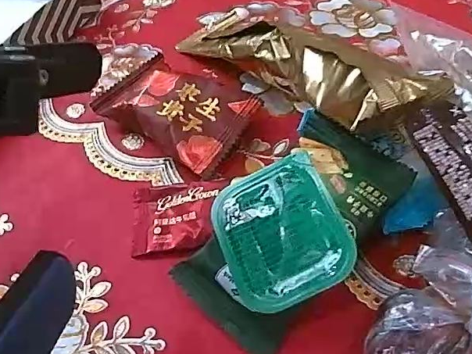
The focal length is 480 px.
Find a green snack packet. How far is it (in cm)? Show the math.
Location: (363, 180)
Endpoints: (301, 138), (389, 209)
Size in the image = sqrt((389 - 301)^2 + (209 - 138)^2) = 113 px
Physical size: about 4.7 cm
Depth = focal length * physical size / size in the image = 480 * 4.7 / 113 = 20.0 cm
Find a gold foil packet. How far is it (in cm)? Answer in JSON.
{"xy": [359, 88], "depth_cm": 17.6}
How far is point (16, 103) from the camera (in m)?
0.104
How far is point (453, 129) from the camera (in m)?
0.152
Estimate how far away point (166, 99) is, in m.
0.238
